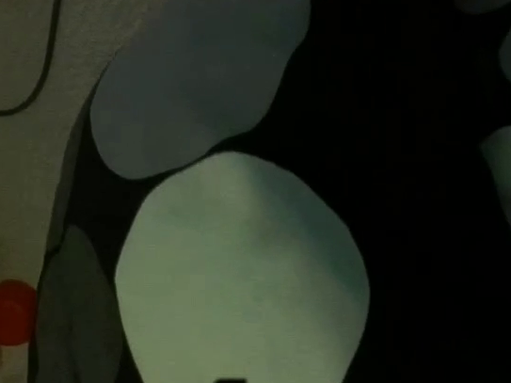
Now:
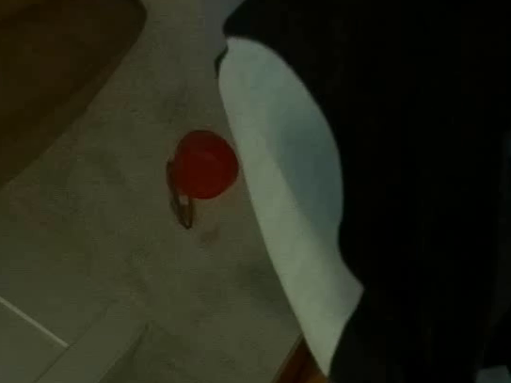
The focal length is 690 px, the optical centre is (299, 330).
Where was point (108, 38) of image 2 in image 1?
out of view
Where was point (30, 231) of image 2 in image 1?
out of view
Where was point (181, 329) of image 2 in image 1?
out of view
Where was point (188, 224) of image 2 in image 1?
out of view
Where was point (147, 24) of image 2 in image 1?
out of view
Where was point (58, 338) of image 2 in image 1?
out of view
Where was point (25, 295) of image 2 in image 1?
out of view
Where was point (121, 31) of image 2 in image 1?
out of view
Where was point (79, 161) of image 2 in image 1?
out of view
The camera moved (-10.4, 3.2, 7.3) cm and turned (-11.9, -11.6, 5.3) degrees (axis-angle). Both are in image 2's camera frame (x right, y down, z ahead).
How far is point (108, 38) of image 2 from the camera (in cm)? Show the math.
Same point in image 1: out of view, so can't triangulate
Estimated depth ≈ 104.3 cm
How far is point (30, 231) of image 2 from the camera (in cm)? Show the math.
Same point in image 1: out of view, so can't triangulate
Estimated depth ≈ 161.7 cm
